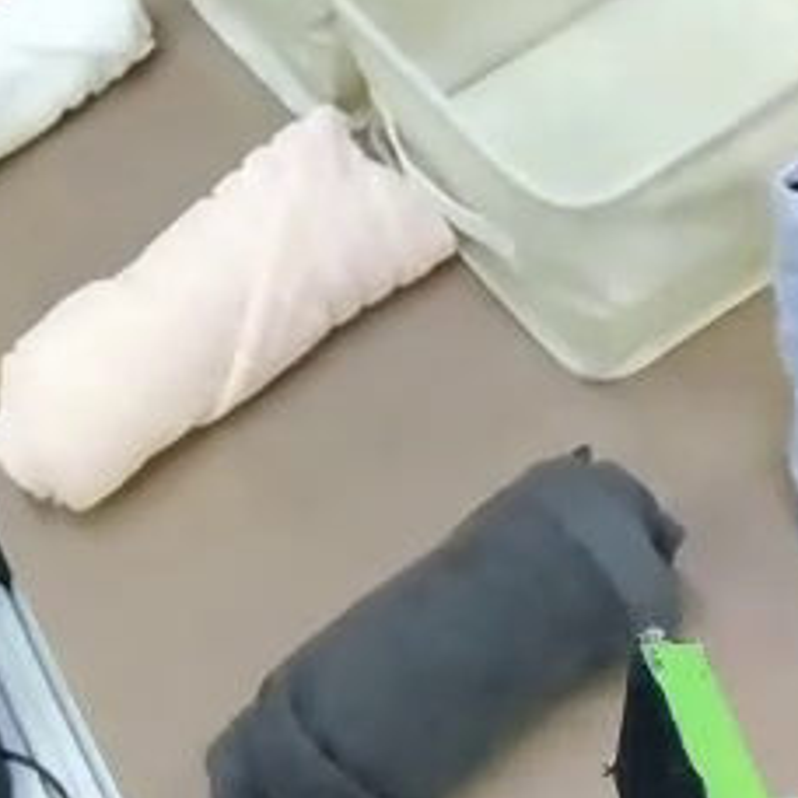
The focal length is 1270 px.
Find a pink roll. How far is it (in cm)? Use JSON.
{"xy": [309, 236], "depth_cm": 60.7}
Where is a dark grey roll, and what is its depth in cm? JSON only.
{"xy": [365, 729], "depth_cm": 45.1}
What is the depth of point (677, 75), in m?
0.68
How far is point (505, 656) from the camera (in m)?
0.46
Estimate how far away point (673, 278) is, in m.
0.54
